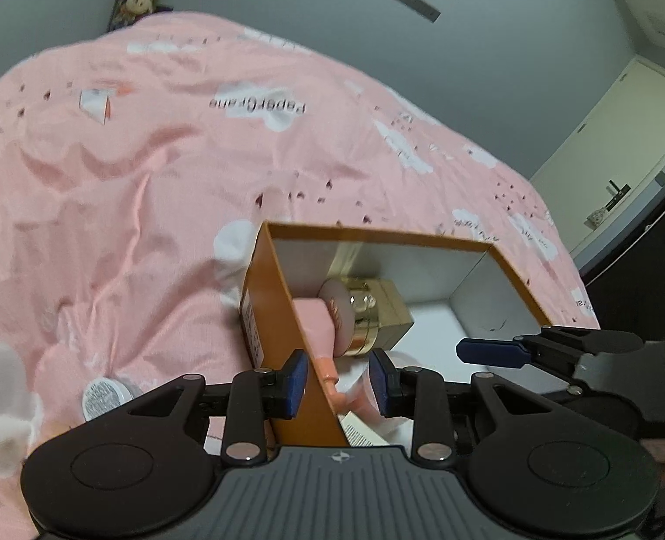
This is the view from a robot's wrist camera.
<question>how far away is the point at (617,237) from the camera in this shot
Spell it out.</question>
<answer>One thousand five hundred forty-four millimetres</answer>
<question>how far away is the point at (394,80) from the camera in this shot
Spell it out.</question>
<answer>One thousand eight hundred twenty millimetres</answer>
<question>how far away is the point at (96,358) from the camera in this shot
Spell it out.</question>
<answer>One hundred eighty-nine millimetres</answer>
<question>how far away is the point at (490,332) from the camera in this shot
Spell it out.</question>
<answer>Three hundred eighty-six millimetres</answer>
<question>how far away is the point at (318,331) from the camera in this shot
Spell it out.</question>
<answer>Two hundred eighty-five millimetres</answer>
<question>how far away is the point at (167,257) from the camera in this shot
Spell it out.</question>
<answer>Two hundred fifty-one millimetres</answer>
